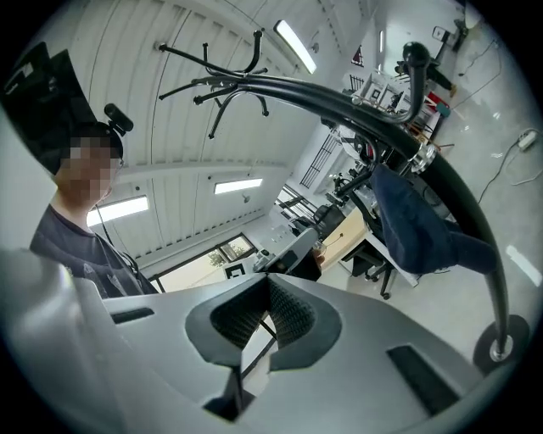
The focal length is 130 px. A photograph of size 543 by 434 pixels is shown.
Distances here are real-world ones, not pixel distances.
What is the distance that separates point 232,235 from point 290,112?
11.448ft

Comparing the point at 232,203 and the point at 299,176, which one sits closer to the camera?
the point at 232,203

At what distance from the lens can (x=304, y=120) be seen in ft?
9.389

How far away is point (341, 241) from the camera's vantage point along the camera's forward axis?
1100 mm

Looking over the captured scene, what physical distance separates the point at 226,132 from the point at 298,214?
3656 millimetres

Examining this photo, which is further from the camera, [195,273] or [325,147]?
[325,147]

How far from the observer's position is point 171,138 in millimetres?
1225

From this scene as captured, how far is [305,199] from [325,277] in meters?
3.320

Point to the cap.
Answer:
(417, 224)

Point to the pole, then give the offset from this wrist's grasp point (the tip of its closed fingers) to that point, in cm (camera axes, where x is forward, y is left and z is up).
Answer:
[364, 109], offset (1.3, -13.3, 19.0)

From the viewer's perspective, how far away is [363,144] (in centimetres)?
78.0

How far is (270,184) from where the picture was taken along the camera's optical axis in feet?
12.629

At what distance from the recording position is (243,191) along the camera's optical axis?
10.354 ft

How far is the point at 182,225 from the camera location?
2.319m

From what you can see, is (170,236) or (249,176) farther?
(249,176)

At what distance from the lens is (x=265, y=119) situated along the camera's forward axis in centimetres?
208.7

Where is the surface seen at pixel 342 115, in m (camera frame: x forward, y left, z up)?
(0.154, -0.112, 0.149)

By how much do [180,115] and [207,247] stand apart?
2.848 m

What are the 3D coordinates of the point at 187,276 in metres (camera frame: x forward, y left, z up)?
(2.481, 1.877, -1.483)
